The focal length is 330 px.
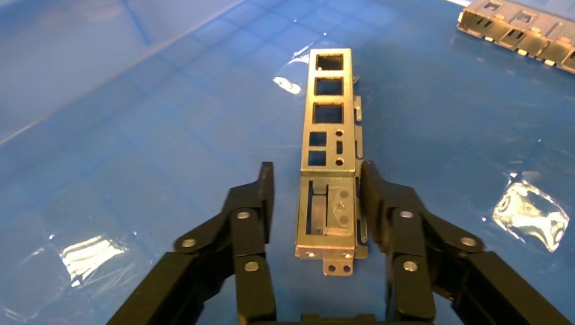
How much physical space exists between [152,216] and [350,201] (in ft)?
0.364

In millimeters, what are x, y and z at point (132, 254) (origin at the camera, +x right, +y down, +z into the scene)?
(-81, 49, 172)

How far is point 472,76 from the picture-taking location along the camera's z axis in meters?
0.217

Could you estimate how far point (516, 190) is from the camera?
0.170 meters

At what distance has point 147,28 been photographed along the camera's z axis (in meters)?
0.253

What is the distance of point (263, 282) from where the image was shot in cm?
8.7

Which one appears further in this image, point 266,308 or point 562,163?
point 562,163

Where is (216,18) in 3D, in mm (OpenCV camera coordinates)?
(-60, -123, 282)

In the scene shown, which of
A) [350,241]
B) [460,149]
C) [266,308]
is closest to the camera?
[266,308]

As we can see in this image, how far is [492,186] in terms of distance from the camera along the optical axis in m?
0.172

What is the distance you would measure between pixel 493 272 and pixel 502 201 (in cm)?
9.8

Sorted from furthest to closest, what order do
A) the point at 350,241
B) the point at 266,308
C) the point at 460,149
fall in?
the point at 460,149 → the point at 350,241 → the point at 266,308

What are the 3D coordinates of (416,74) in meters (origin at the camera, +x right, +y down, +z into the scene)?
(0.090, -0.061, 0.224)

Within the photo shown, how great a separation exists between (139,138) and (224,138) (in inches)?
2.24

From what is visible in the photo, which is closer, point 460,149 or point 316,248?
point 316,248

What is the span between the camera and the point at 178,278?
0.295ft

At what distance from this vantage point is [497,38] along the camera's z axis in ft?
0.750

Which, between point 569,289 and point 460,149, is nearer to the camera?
point 569,289

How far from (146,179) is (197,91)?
74 millimetres

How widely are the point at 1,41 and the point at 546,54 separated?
345mm

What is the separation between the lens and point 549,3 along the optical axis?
0.234m

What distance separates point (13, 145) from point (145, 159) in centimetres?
9.7

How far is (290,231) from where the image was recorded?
17.1 cm
